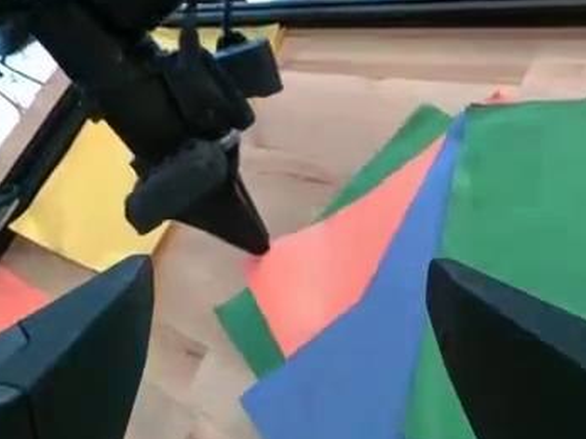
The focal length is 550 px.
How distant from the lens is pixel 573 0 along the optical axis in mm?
389

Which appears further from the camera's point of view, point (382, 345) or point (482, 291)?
point (382, 345)

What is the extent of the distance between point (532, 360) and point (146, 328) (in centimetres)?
6.2

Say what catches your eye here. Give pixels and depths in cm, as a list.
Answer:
- orange sheet [353, 274]: 38.1 cm

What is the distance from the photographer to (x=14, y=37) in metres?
0.296

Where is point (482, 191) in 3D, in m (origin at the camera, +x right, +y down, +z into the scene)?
(0.122, -0.019, 0.366)

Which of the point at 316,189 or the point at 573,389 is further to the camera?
the point at 316,189

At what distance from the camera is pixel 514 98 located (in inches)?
15.40

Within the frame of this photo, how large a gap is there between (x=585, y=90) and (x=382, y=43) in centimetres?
17.3

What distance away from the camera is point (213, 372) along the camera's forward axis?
15.72 inches

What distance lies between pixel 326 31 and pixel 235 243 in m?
0.266

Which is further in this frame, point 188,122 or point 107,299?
point 188,122

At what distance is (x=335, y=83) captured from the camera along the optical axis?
483 mm

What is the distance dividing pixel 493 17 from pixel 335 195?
18.5 cm

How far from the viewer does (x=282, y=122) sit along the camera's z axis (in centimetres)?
49.1

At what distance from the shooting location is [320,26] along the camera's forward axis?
20.95 inches

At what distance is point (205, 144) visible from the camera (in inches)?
10.96

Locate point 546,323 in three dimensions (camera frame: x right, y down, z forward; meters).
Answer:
(0.035, 0.014, 0.080)
